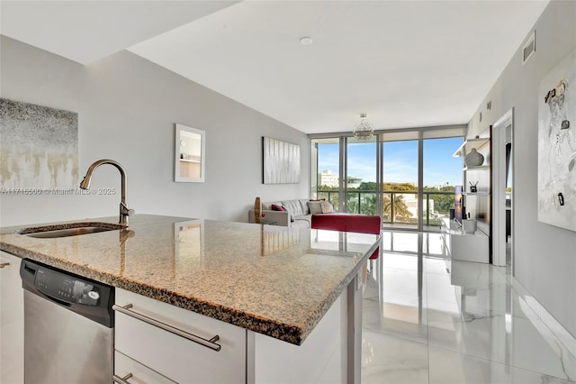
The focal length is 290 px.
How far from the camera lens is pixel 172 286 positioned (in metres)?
0.72

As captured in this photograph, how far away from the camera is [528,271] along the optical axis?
2816 millimetres

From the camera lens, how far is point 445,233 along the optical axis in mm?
4879

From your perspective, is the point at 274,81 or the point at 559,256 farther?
the point at 274,81

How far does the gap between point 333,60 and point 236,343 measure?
331 centimetres

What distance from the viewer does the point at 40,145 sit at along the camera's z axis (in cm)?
244

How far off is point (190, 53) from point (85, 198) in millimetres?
1847

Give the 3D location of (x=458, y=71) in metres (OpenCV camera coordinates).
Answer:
(2.15, -1.51, 3.61)

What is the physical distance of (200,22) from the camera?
2.54 metres

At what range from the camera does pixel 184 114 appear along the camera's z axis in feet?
12.6

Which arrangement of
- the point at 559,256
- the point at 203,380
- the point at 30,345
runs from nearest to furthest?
the point at 203,380
the point at 30,345
the point at 559,256

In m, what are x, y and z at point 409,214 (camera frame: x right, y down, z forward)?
(3.07, 0.56, 7.22)

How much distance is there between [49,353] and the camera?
3.54 feet

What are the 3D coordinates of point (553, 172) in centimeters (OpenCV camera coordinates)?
(199, -14, 214)

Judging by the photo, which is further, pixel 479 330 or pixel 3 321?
pixel 479 330

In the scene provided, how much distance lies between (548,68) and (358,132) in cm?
322

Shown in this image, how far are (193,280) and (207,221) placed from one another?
1197 millimetres

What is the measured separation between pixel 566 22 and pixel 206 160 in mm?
3946

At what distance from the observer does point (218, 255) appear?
1.04m

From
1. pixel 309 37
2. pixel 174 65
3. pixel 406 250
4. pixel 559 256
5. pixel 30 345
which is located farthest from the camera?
pixel 406 250

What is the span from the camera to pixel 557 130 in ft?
6.85

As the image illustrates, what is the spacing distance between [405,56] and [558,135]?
169 centimetres

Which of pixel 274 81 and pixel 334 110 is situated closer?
pixel 274 81
